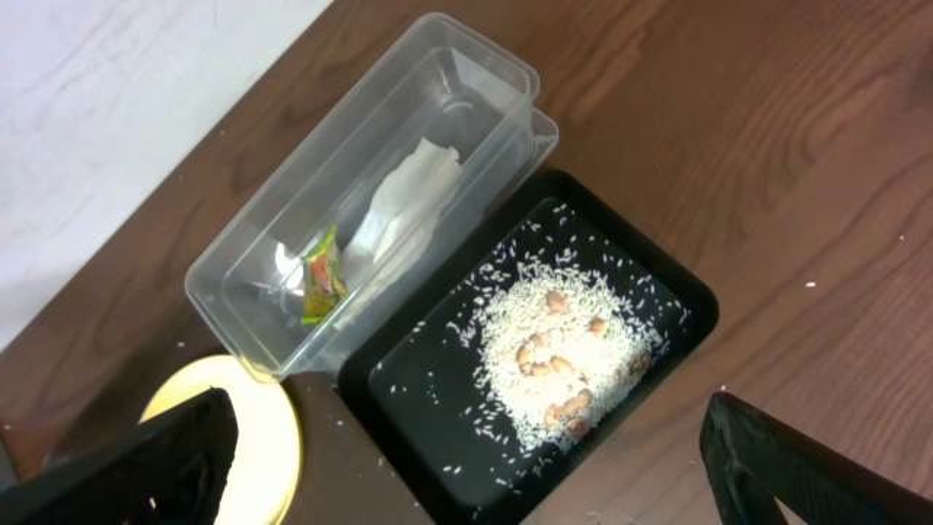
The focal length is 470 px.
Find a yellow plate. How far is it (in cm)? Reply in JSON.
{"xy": [267, 457], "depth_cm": 43.7}
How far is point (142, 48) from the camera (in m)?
0.465
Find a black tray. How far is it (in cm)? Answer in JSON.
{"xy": [413, 358], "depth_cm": 42.9}
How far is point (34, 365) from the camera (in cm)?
54.2
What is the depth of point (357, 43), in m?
0.548
